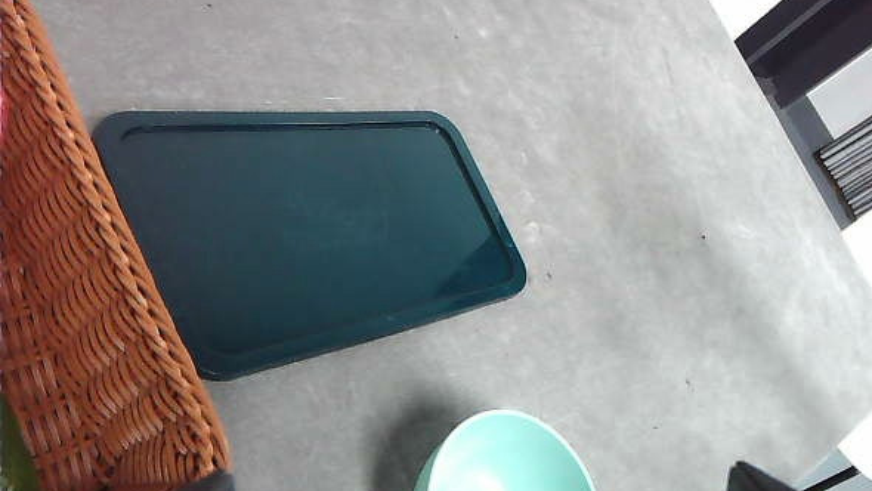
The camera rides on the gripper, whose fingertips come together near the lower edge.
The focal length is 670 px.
Relative to the gripper, is the avocado seen at (11, 478) on the left?
yep
How far away does the avocado seen at (11, 478) sit from the point where this was shot in inches? Answer in a sentence.
Its depth is about 10.0 inches.
